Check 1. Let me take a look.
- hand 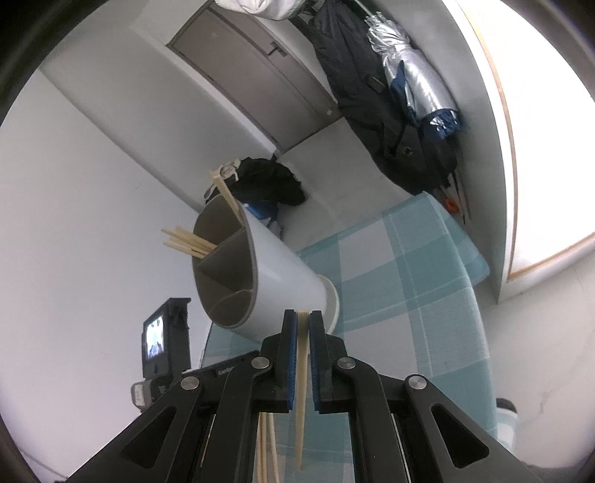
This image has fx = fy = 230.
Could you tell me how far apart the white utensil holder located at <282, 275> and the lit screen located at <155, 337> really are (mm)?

Straight line: 163mm.

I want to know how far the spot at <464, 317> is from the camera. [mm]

162mm from the camera.

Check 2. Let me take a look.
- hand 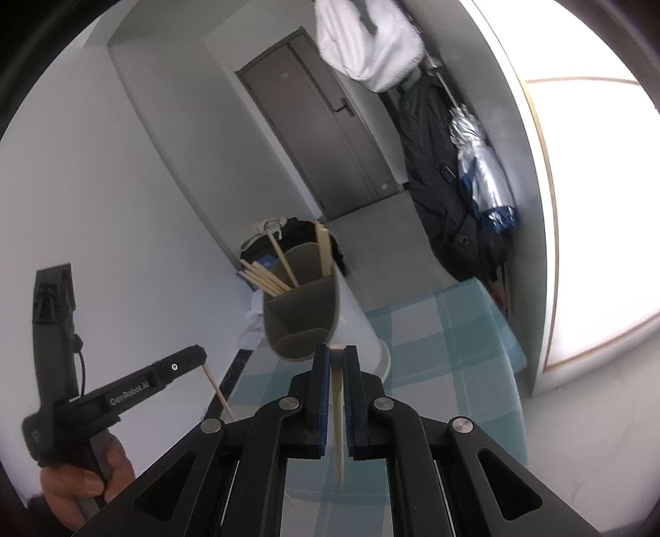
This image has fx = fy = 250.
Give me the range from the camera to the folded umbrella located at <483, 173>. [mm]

330mm, roughly.

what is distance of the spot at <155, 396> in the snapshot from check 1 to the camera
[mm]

Its depth is about 142mm.

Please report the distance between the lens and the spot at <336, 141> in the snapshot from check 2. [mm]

2187mm or so.

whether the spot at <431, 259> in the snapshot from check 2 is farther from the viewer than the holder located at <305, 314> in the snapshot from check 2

yes

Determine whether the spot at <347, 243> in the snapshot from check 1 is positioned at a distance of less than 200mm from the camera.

no

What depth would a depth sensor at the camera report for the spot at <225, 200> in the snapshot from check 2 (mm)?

1529mm.

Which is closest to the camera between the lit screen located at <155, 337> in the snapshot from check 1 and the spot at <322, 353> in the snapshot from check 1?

The spot at <322, 353> in the snapshot from check 1 is nearer the lens.

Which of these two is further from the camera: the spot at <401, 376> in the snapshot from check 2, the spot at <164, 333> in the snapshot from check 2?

It's the spot at <164, 333> in the snapshot from check 2.

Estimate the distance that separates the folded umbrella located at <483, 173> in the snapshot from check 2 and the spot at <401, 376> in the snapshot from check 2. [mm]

Just about 332mm.

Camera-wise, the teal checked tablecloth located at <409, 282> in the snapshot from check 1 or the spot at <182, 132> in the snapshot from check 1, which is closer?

Looks like the teal checked tablecloth located at <409, 282> in the snapshot from check 1.

